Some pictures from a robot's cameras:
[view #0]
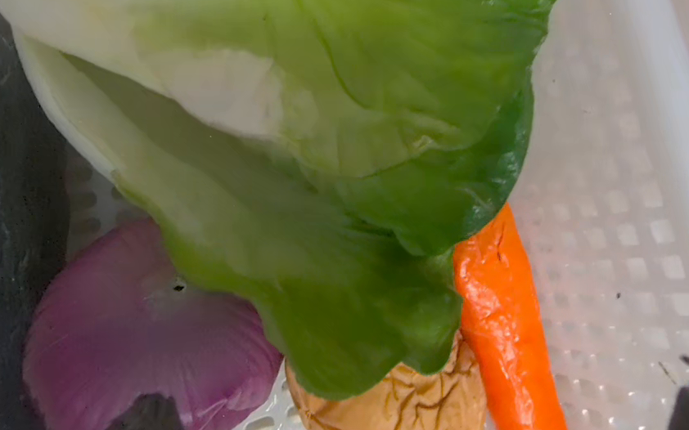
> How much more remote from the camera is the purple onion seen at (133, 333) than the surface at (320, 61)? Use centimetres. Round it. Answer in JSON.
{"estimate_cm": 3}
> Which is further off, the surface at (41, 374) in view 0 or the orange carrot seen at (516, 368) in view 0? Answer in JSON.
{"estimate": "orange carrot seen at (516, 368) in view 0"}
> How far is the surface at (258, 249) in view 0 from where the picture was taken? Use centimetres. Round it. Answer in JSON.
{"estimate_cm": 15}
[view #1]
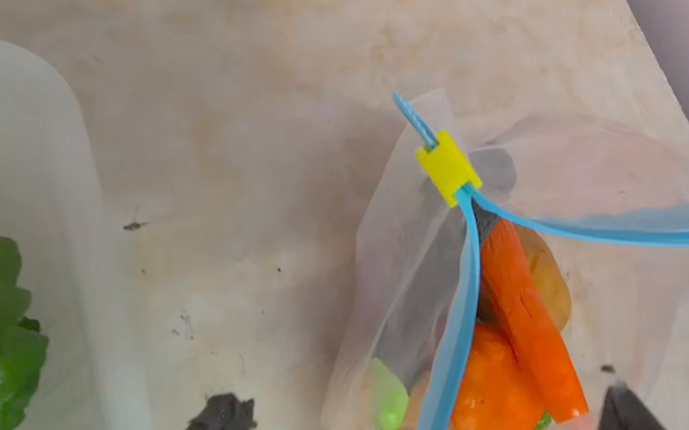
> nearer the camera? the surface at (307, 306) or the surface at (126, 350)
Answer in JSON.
{"estimate": "surface at (126, 350)"}
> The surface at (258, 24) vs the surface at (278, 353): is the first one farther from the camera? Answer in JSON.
{"estimate": true}
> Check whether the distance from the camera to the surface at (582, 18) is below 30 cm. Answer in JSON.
{"estimate": false}
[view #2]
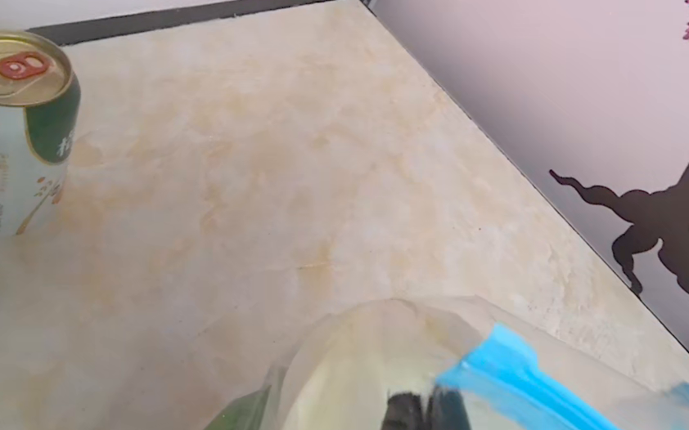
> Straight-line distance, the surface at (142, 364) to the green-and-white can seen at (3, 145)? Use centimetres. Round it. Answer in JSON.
{"estimate_cm": 15}
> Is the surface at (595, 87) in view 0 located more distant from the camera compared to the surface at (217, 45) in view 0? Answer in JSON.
{"estimate": true}
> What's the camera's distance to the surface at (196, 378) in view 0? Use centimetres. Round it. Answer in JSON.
{"estimate_cm": 17}
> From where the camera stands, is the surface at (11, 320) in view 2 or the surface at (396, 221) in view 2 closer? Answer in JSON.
{"estimate": "surface at (11, 320) in view 2"}
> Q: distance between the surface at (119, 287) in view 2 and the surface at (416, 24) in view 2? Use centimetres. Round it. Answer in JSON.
{"estimate_cm": 54}
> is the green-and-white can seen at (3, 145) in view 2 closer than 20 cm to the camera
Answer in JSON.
{"estimate": false}
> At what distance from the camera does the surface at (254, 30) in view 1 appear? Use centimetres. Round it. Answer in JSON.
{"estimate_cm": 39}
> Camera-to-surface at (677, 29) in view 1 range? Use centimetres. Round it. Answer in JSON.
{"estimate_cm": 61}
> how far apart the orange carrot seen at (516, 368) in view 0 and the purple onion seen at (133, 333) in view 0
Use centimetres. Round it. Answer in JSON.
{"estimate_cm": 13}
